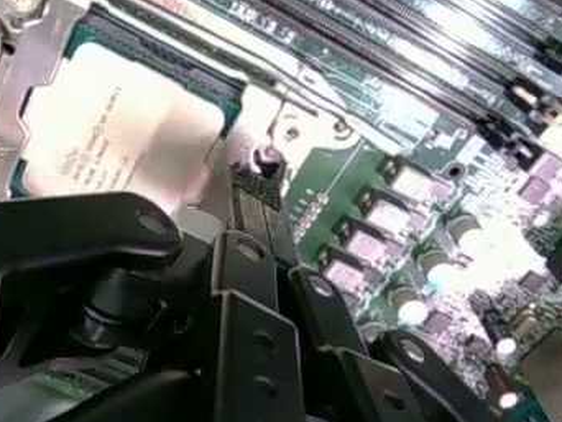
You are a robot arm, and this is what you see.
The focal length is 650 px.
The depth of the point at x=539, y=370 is 20 centimetres.
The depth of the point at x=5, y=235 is 9 centimetres.
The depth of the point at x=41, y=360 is 10 centimetres.
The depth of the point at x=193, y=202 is 16 centimetres.
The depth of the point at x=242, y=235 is 13 centimetres.
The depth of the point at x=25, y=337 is 10 centimetres.
